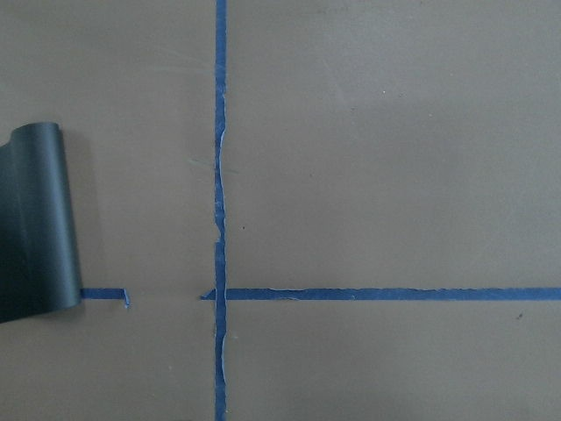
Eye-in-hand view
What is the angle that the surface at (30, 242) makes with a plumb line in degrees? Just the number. 67
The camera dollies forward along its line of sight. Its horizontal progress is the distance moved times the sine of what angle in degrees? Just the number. 9
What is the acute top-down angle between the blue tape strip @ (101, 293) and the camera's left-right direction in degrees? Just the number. 8
